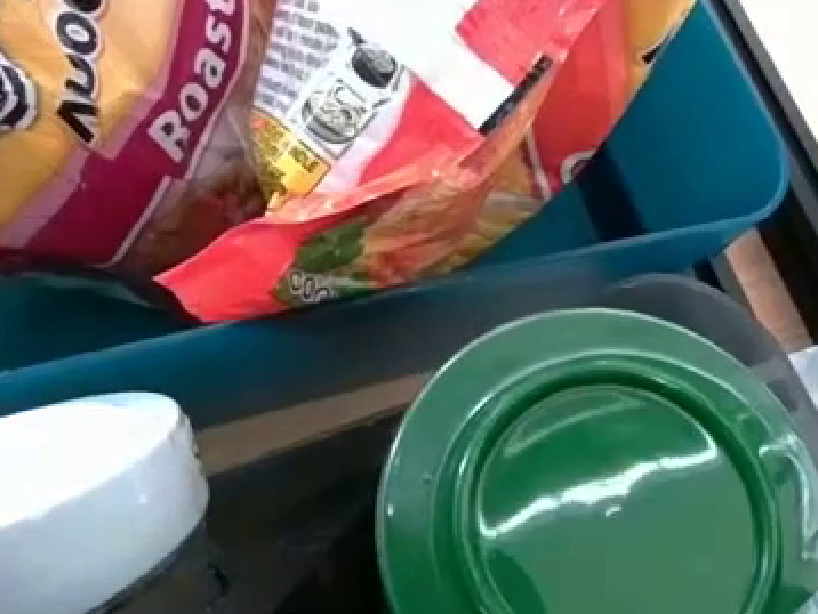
Operator: What sign is the green lid's horizontal offset from centre if rightward counts as positive, negative or positive?
Robot: positive
Operator: Which half of the frame is the better place to drop a tool that must not touch the green lid, right or left?
Robot: left
